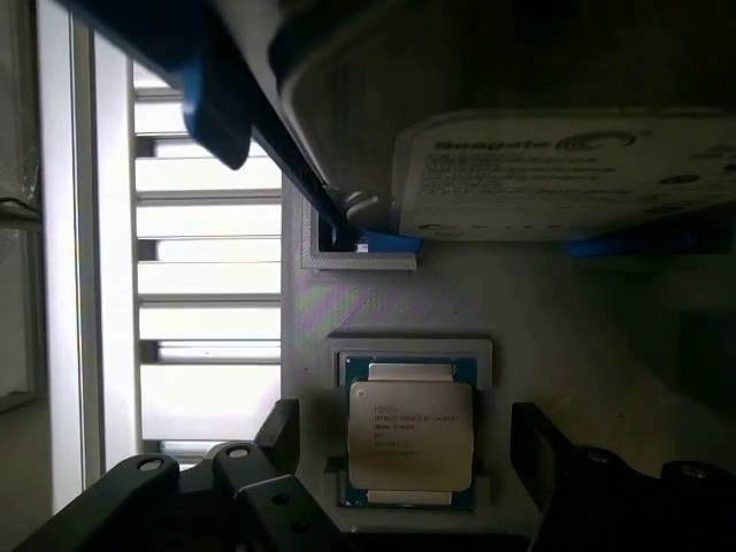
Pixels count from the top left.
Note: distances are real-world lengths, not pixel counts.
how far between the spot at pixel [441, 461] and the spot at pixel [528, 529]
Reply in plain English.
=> The distance separating the spot at pixel [441, 461] and the spot at pixel [528, 529] is roughly 0.05m.
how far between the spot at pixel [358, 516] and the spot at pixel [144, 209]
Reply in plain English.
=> The distance separating the spot at pixel [358, 516] and the spot at pixel [144, 209] is roughly 0.14m.
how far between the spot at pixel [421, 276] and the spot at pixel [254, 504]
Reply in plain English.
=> The distance separating the spot at pixel [421, 276] and the spot at pixel [254, 504] is roughly 0.10m.
